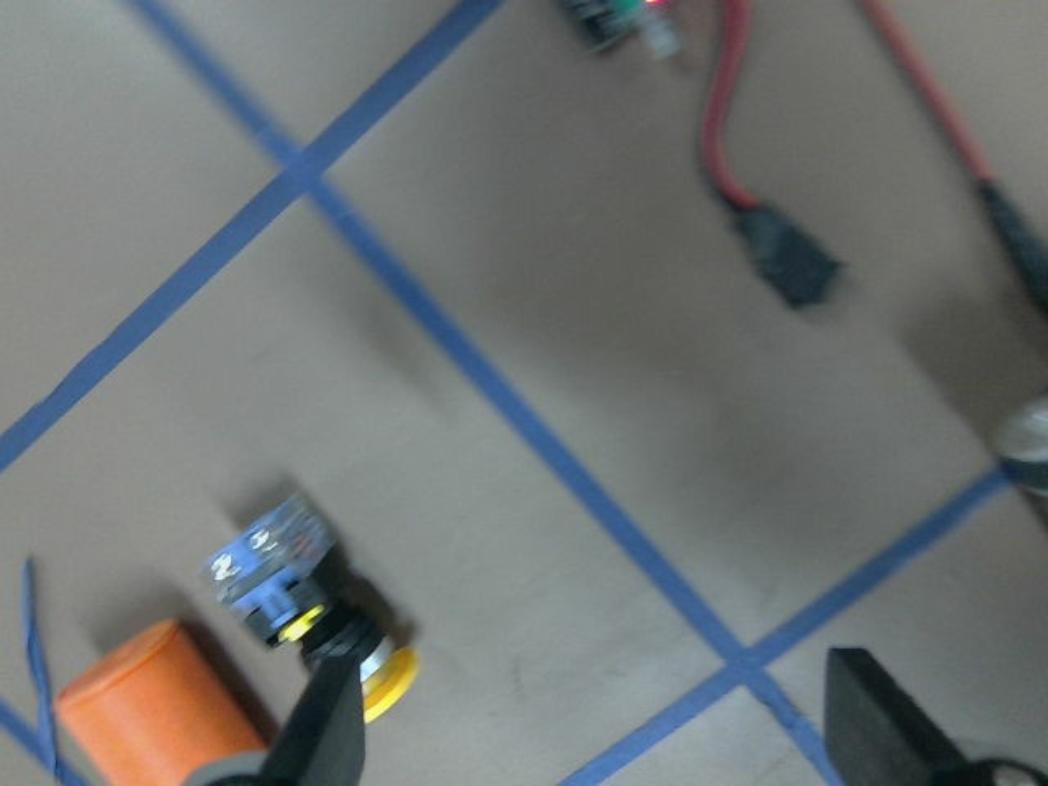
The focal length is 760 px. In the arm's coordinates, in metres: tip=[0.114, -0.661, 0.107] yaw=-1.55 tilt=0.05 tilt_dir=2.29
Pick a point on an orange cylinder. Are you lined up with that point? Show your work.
Orange cylinder: pixel (151, 713)
Going straight down, the gripper lands at: (577, 504)
Error right in the image ~ -0.145 m
Error up in the image ~ -0.059 m
Image right, in the arm's axes = (cos(yaw), sin(yaw)) = (cos(-1.55), sin(-1.55)) = (0.021, -1.000)
Image up, in the arm's axes = (-sin(yaw), cos(yaw)) = (1.000, 0.021)
Move = error right * image right + error up * image up = -0.145 * (0.021, -1.000) + (-0.059) * (1.000, 0.021) = (-0.062, 0.144) m
Goal = tip + move = (0.114, -0.661) + (-0.062, 0.144) = (0.052, -0.517) m
Distance to move = sqrt((-0.062)**2 + 0.144**2) = 0.157 m
Lined up (within 0.02 m)? 0.157 >= 0.02, so no
